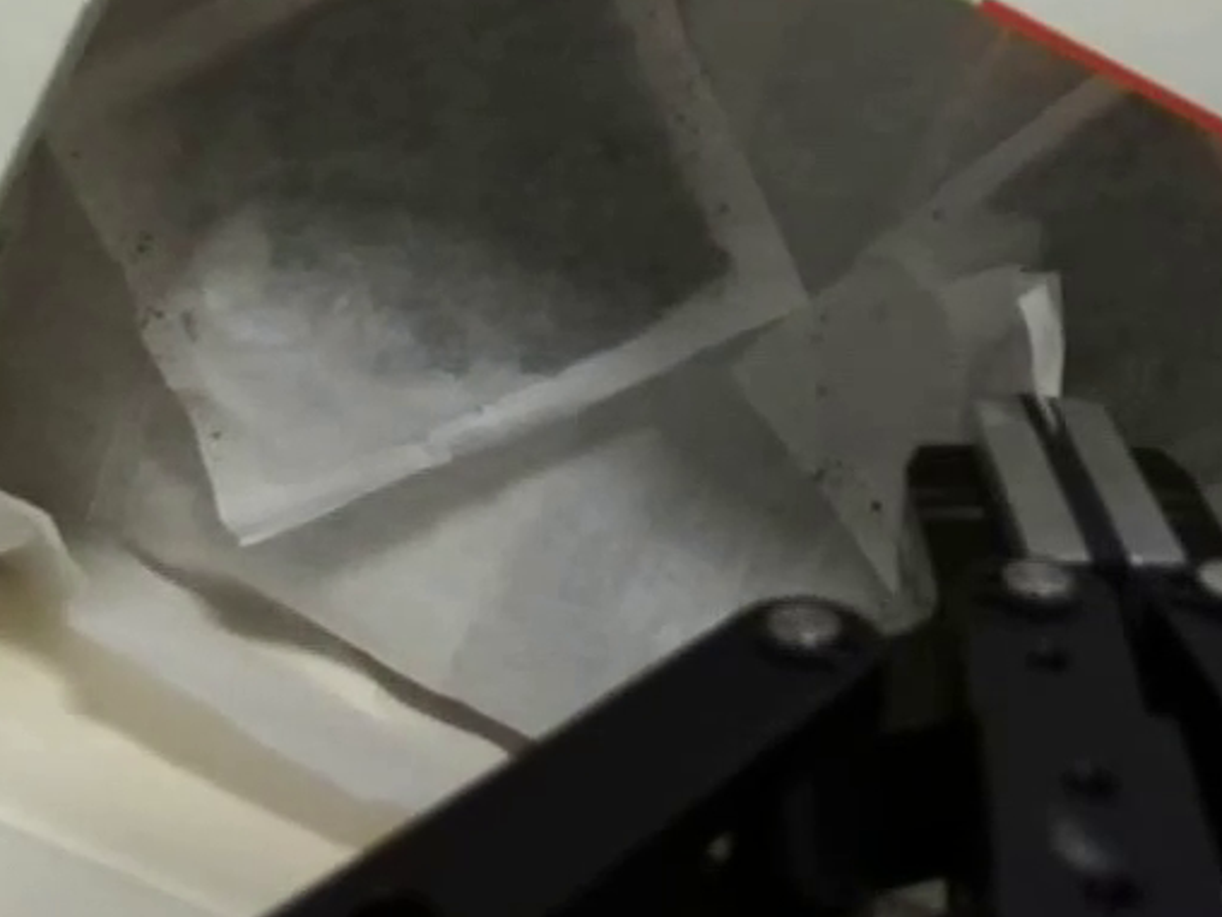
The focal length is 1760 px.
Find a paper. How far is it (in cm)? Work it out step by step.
Location: (402, 157)
Edge pixels: (137, 313), (695, 62)
Size in the image = sqrt((695 - 137)^2 + (313 - 62)^2) = 612 px
Real size: about 7.6 cm
Distance = focal length * real size / size in the image = 1760 * 7.6 / 612 = 21.9 cm
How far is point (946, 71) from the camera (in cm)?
22.4
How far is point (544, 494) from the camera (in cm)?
22.8
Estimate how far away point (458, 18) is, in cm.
21.6
